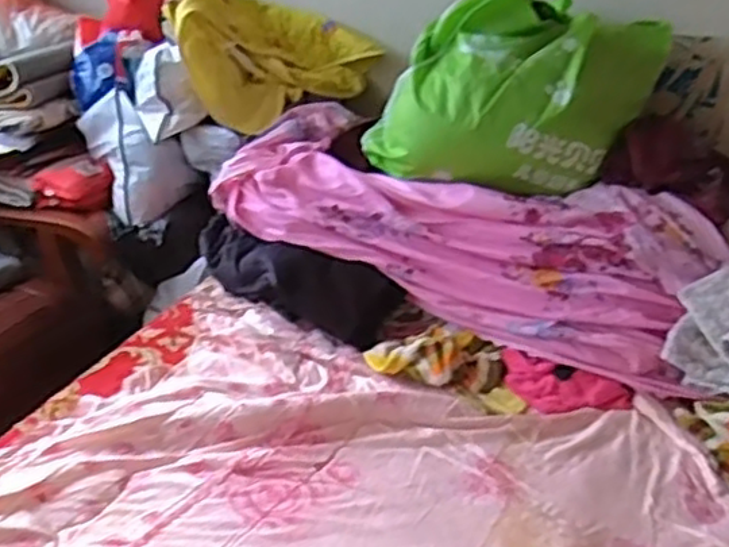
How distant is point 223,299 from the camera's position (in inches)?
68.36

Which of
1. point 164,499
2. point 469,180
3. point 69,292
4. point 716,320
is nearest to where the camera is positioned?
point 164,499

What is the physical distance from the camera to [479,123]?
5.384 ft

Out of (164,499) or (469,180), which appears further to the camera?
(469,180)

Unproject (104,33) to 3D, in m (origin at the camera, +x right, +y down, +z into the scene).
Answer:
(-0.638, -0.590, 1.980)

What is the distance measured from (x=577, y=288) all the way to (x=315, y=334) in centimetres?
50.8

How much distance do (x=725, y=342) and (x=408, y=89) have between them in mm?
750

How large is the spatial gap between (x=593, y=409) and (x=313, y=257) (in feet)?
1.93

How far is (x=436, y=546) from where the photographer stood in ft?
3.98

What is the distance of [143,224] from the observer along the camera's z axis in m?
1.89

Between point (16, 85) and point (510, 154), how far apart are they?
3.860 ft

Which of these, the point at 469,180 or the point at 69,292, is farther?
the point at 69,292

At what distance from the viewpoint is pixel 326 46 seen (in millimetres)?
2031

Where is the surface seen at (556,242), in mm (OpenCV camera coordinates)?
(370, -60, 1626)

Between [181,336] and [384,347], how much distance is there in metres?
0.40

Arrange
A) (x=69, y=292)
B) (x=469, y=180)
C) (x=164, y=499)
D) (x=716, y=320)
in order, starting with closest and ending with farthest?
(x=164, y=499)
(x=716, y=320)
(x=469, y=180)
(x=69, y=292)

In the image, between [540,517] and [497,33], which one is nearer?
[540,517]

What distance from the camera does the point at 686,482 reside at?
138.5 centimetres

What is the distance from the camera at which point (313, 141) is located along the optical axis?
182.6cm

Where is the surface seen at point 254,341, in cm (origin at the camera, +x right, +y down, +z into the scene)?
(-21.0, 12.8, 155.7)

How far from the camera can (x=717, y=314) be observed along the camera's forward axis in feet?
5.05

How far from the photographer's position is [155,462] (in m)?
1.27

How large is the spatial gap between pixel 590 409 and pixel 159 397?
29.93 inches
